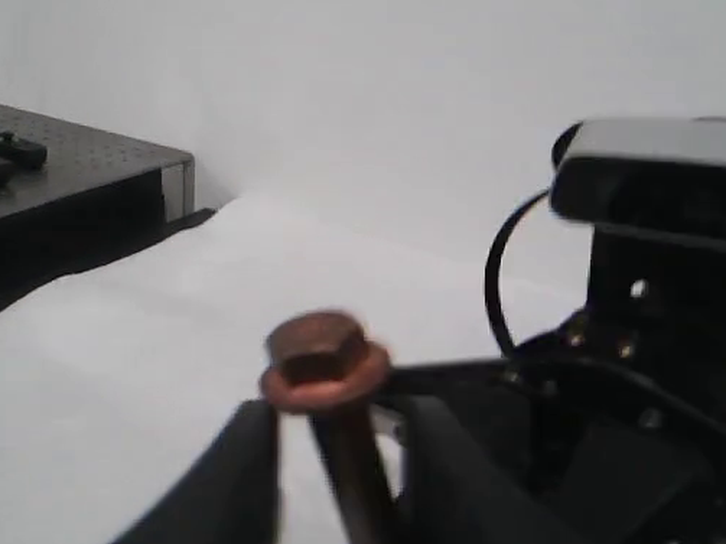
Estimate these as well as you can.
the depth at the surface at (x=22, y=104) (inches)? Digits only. 38.6
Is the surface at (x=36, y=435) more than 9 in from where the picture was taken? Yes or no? yes
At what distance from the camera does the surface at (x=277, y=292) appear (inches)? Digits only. 27.1
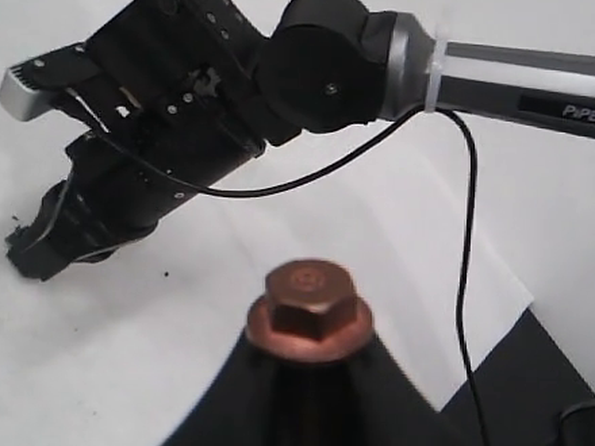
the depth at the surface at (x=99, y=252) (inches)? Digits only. 16.0
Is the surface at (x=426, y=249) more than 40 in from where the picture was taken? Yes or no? no
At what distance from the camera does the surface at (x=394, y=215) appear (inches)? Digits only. 30.6
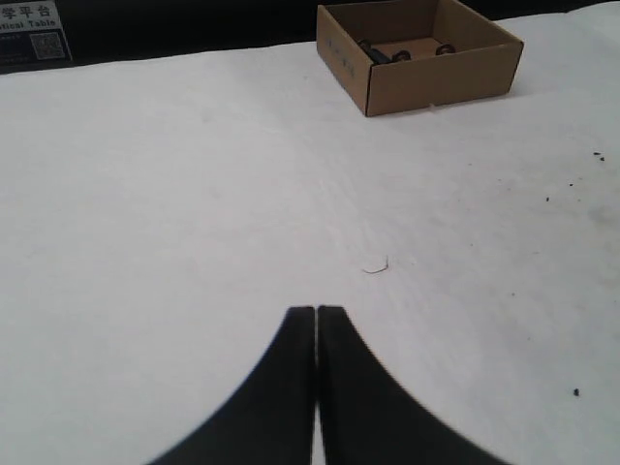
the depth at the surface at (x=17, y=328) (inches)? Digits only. 10.3
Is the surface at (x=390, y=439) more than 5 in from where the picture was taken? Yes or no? no
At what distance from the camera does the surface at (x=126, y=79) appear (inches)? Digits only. 19.1
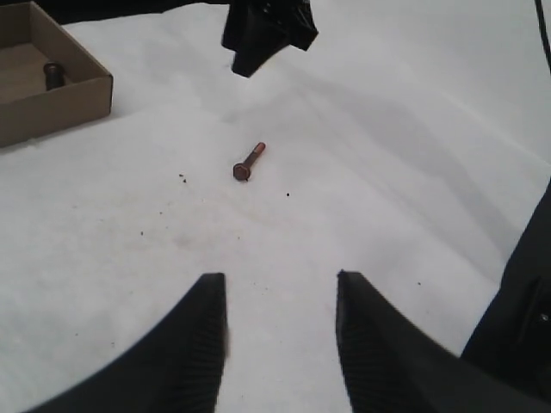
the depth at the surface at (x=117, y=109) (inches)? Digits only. 18.8
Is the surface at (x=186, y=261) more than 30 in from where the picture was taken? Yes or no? no
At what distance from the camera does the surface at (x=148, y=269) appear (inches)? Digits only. 14.0
